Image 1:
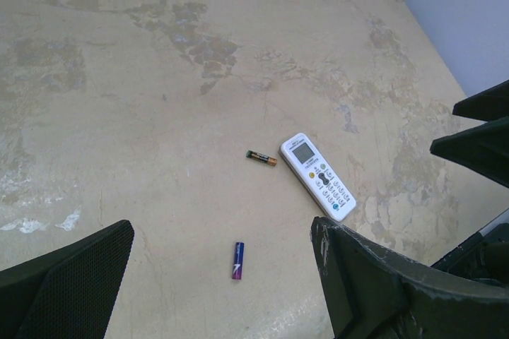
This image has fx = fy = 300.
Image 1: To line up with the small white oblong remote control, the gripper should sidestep right.
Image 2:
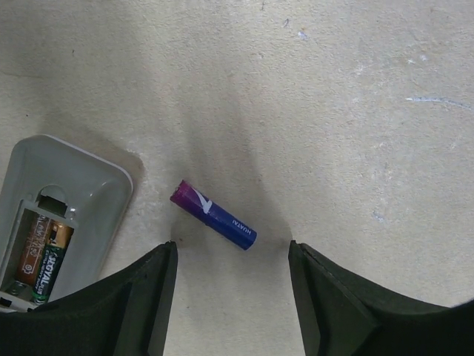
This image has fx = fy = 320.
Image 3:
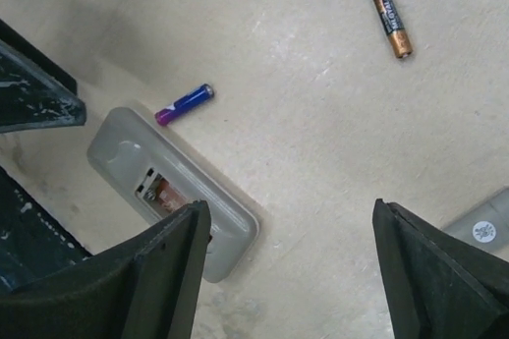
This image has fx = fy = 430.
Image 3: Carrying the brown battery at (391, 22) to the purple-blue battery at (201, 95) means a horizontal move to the left in the frame.
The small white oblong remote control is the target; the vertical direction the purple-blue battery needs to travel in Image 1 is up.
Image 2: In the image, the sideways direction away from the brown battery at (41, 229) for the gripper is right.
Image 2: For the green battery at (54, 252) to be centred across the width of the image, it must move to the right.
